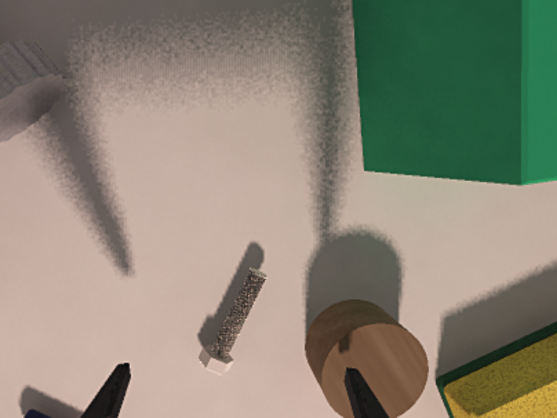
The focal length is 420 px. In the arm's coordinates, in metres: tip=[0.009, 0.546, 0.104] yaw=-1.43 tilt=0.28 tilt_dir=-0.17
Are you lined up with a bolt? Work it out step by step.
Bolt: at (232, 324)
Spot straight below the gripper: (232, 342)
Error right in the picture ≈ -0.001 m
Error up in the picture ≈ 0.009 m
Picture right, in the arm's axes = (cos(yaw), sin(yaw)) = (cos(-1.43), sin(-1.43)) = (0.140, -0.990)
Picture up, in the arm's axes = (-sin(yaw), cos(yaw)) = (0.990, 0.140)
Move = error right · picture right + error up · picture up = -0.001 · (0.140, -0.990) + 0.009 · (0.990, 0.140) = (0.009, 0.002) m
New position = tip + move = (0.009, 0.546) + (0.009, 0.002) = (0.018, 0.548) m
Distance to move = √(0.009² + 0.002²) = 0.009 m
Lined up (within 0.02 m)? 0.009 < 0.02, so yes
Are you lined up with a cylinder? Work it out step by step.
Cylinder: at (367, 351)
Spot straight below the gripper: (232, 342)
Error right in the picture ≈ 0.049 m
Error up in the picture ≈ 0.005 m, after correcting for the viewing angle (in raw pixels, the point is below the landing spot)
Picture right, in the arm's axes = (cos(yaw), sin(yaw)) = (cos(-1.43), sin(-1.43)) = (0.140, -0.990)
Picture up, in the arm's axes = (-sin(yaw), cos(yaw)) = (0.990, 0.140)
Move = error right · picture right + error up · picture up = 0.049 · (0.140, -0.990) + 0.005 · (0.990, 0.140) = (0.012, -0.048) m
New position = tip + move = (0.009, 0.546) + (0.012, -0.048) = (0.021, 0.498) m
Distance to move = √(0.012² + (-0.048)²) = 0.049 m
Lined up (within 0.02 m)? 0.049 ≥ 0.02, so no
